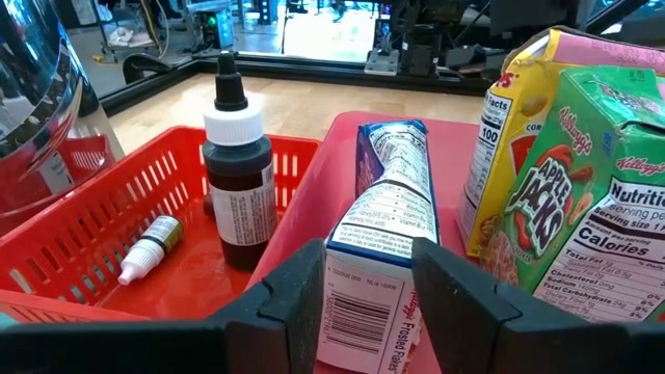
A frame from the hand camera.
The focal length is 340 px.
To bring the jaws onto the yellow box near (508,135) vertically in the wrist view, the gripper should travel one inch up.
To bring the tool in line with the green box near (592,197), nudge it right.
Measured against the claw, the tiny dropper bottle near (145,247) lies left.
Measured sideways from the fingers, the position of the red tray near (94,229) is five inches to the left.
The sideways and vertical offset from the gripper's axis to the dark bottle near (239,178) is two inches to the left and zero inches up.
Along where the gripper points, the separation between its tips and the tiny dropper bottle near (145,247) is three inches.
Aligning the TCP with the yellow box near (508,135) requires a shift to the right.
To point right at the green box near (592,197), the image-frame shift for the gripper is up.
